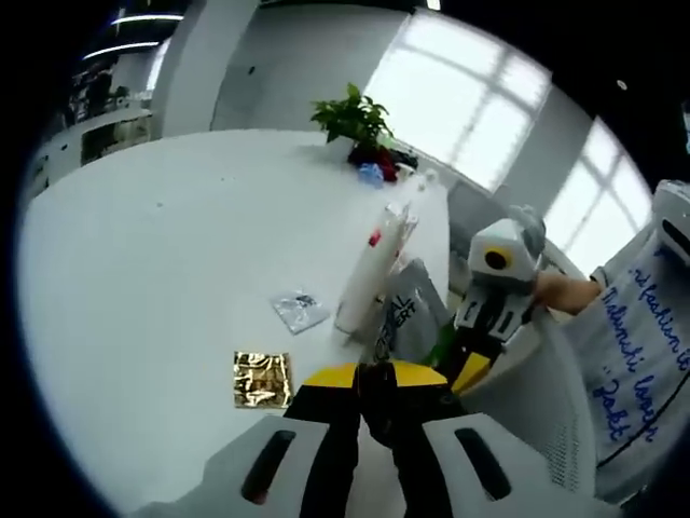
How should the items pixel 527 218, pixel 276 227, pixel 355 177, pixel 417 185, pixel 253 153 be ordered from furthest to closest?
pixel 417 185
pixel 355 177
pixel 253 153
pixel 276 227
pixel 527 218

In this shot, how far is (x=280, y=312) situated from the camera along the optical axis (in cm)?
27.1

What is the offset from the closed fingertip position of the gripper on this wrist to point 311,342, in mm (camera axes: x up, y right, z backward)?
(-41, -64, -132)

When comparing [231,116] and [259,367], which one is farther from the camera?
[231,116]

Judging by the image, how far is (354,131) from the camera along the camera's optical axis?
81.1 centimetres

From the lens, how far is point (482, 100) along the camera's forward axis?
1.573 meters

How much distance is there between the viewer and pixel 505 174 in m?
1.845

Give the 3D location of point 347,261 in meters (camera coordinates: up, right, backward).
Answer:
(0.007, -0.034, -0.411)

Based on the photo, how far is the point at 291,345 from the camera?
0.241 m

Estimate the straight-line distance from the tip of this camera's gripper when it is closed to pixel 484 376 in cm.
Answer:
13.3

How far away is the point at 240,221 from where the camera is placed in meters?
0.369

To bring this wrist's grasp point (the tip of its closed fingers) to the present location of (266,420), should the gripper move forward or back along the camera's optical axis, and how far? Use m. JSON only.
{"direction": "back", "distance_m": 0.070}

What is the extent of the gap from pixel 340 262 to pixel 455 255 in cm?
146.2

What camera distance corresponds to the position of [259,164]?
0.610 metres

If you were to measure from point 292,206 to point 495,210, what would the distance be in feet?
5.566

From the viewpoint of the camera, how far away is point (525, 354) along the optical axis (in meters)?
0.256

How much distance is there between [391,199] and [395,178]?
26.4 centimetres

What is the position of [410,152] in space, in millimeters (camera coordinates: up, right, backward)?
(839, 322, -1532)

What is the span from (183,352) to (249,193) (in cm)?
39.1

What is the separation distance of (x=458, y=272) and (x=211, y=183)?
147.3 centimetres

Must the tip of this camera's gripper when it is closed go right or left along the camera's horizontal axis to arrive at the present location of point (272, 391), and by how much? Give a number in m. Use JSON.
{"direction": "left", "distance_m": 0.093}

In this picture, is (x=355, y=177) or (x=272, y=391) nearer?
(x=272, y=391)

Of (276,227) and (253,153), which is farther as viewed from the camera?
(253,153)

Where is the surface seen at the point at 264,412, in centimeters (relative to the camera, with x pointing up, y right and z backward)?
(-14.1, -9.8, -17.0)

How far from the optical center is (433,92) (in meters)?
1.659

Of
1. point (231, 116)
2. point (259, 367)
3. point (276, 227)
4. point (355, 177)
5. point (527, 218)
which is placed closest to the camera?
point (527, 218)

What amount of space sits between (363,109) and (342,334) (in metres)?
0.970
